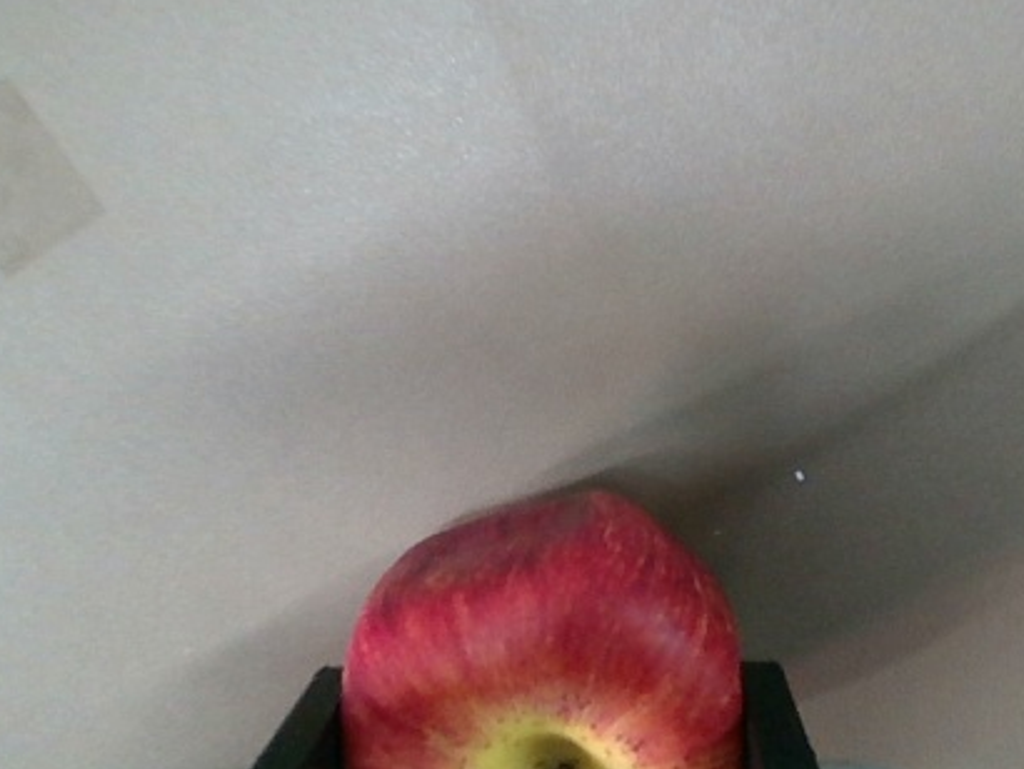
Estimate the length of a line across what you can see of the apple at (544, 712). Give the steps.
Real size: about 5.5 cm
Endpoints: (343, 712), (740, 712)
Apparent size = 740 - 343 = 397 px
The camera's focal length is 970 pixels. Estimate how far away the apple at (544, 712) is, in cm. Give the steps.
Distance = focal length * real size / apparent size = 970 * 5.5 / 397 = 13.4 cm
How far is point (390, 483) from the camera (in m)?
0.189
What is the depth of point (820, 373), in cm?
19.0
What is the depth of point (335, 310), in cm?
18.4
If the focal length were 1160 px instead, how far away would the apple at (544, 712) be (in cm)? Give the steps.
Distance = focal length * real size / apparent size = 1160 * 5.5 / 397 = 16.1 cm
